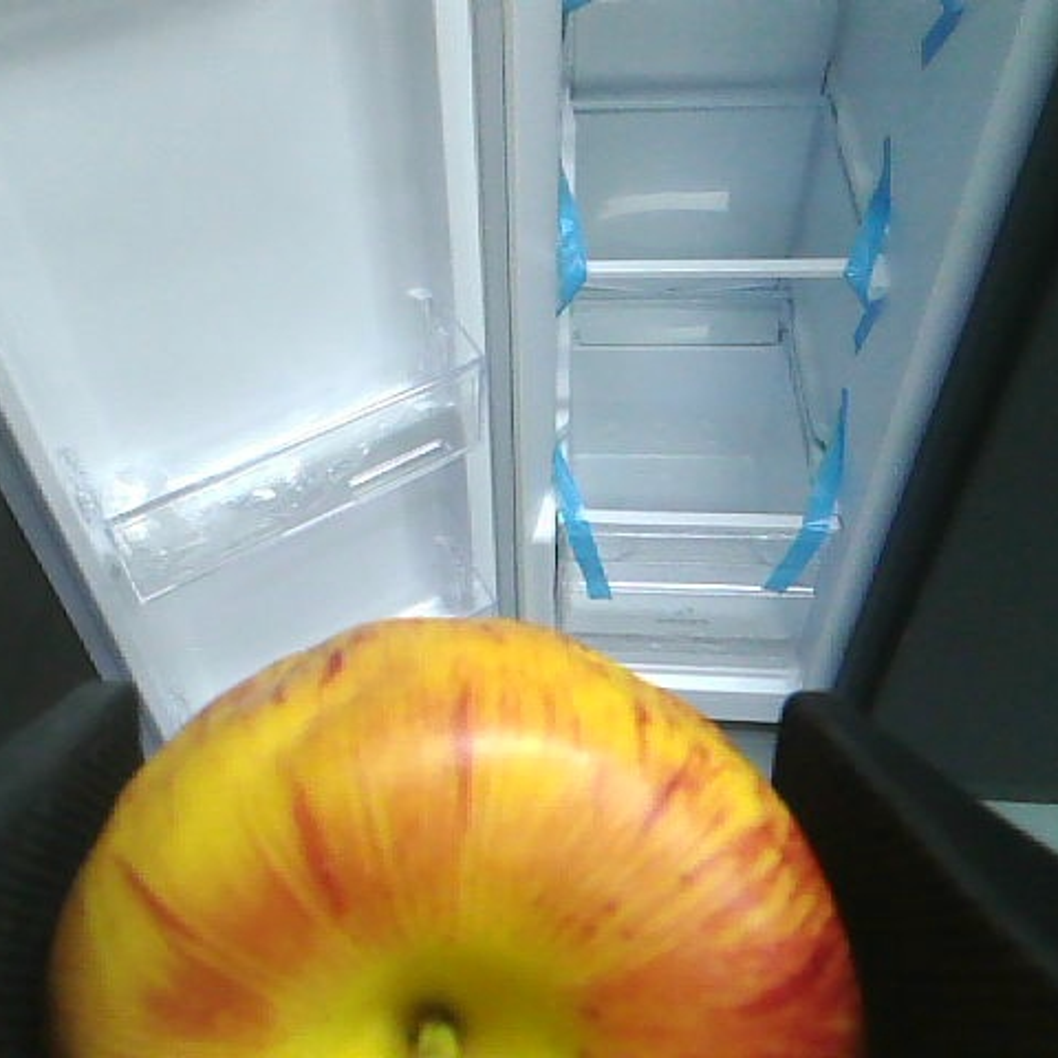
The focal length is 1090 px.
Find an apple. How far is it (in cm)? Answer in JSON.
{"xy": [455, 849], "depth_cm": 8.5}
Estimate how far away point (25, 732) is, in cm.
10.6
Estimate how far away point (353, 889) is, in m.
0.08
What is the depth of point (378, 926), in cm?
8.5
